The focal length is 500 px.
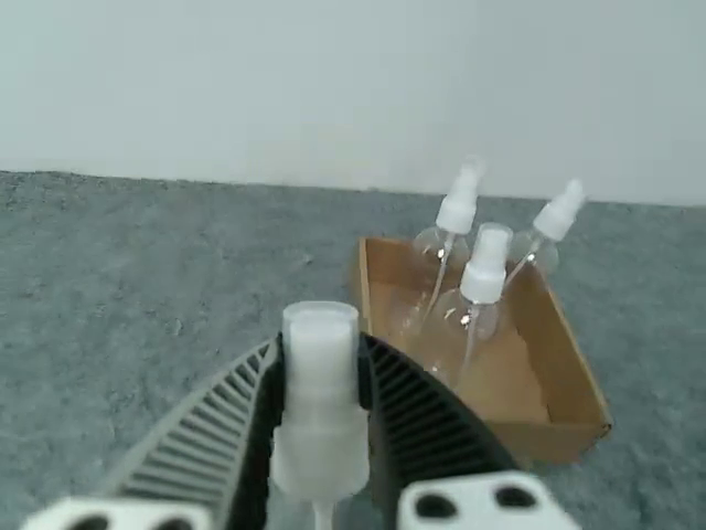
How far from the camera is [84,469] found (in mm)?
281

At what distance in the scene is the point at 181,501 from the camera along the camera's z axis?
0.076 m

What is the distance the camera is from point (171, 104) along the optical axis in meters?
0.442

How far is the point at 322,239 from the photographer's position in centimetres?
47.0

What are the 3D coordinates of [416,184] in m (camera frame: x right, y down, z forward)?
(0.074, -0.092, 0.560)

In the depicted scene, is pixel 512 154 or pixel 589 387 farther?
pixel 512 154

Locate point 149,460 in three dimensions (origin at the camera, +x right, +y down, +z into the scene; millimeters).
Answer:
(-34, 33, 84)

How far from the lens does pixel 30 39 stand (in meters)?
0.383

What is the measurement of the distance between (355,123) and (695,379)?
384 millimetres

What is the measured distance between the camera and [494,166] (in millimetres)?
566

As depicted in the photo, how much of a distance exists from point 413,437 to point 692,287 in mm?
572

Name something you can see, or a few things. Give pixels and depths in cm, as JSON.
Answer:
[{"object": "cardboard box", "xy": [557, 370], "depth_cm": 36.5}]

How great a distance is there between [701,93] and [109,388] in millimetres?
645

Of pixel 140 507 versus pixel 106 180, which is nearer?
pixel 140 507

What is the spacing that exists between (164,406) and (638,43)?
53.5 centimetres

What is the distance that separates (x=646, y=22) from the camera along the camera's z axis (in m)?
0.476

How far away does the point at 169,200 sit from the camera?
18.35 inches

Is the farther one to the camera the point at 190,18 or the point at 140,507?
the point at 190,18
